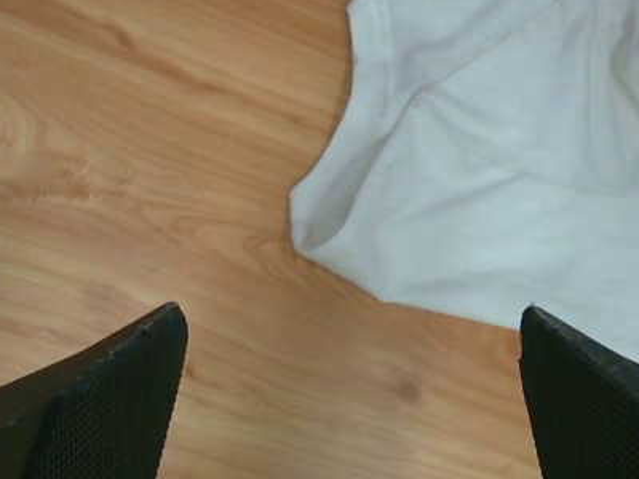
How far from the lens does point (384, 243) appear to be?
1.225 feet

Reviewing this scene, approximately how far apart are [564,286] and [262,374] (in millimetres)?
203

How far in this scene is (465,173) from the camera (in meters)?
0.398

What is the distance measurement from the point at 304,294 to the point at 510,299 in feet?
0.434

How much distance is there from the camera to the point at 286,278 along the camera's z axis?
1.229ft

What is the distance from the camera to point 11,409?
3.44 inches

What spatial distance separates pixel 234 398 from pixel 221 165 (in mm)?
137

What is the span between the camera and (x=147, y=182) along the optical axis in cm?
36.7

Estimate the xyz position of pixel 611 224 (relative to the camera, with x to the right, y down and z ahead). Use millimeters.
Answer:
(198, -10, 412)

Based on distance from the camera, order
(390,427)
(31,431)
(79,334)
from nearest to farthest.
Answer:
1. (31,431)
2. (79,334)
3. (390,427)

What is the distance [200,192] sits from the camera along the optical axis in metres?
0.372

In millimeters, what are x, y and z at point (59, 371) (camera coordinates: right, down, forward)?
(-43, 22, 105)

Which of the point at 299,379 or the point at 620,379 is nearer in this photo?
the point at 620,379

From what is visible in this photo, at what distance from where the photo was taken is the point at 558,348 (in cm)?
12.0

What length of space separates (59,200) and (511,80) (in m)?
0.295

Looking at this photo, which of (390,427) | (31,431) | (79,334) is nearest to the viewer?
(31,431)

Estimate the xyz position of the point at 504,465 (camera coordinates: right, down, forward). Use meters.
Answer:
(0.116, 0.143, 0.385)

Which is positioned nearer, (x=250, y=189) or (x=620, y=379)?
(x=620, y=379)

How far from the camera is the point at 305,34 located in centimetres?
39.5

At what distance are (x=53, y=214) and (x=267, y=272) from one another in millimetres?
124

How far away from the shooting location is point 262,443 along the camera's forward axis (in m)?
0.361

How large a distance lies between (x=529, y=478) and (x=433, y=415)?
3.01 inches

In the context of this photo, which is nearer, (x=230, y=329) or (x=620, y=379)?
(x=620, y=379)
